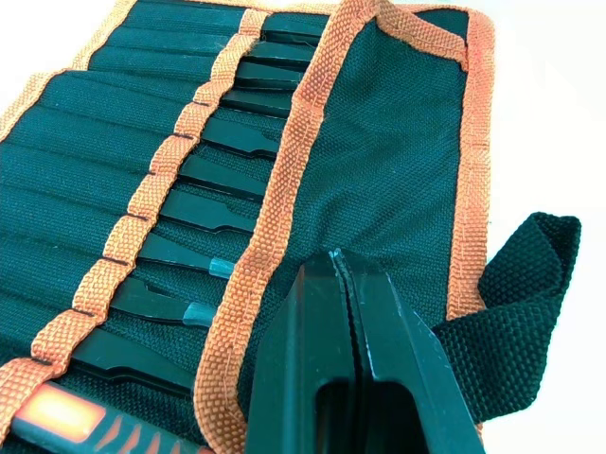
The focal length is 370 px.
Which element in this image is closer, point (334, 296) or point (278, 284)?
point (334, 296)

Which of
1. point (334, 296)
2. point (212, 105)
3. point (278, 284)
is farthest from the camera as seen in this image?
point (212, 105)

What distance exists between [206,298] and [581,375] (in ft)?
0.290

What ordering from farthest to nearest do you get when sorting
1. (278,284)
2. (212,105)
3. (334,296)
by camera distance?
(212,105), (278,284), (334,296)

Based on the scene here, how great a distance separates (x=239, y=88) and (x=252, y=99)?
0.036ft

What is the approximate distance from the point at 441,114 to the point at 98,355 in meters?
0.119

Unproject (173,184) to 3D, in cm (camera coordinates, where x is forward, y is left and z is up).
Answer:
(11.1, 3.8, 1.2)

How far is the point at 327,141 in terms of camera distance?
0.365 ft

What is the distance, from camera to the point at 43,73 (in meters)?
0.139

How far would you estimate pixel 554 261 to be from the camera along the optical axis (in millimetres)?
77

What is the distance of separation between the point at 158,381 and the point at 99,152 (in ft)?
0.249

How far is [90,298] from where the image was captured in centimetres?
9.3

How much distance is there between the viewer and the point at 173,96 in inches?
5.14

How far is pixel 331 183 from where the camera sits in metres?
0.106

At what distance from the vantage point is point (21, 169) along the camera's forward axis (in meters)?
0.116

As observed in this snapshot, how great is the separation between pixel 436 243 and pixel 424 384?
52 mm

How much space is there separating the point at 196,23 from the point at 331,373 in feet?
0.498

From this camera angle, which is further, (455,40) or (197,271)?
(455,40)

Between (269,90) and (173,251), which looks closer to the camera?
(173,251)

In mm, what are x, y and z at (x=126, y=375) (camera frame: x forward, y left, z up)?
(83, 39, -34)

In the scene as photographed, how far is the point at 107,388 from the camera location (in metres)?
0.083

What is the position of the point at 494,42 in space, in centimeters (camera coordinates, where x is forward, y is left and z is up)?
(13.3, -7.0, 6.7)

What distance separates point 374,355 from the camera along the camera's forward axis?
0.193 feet
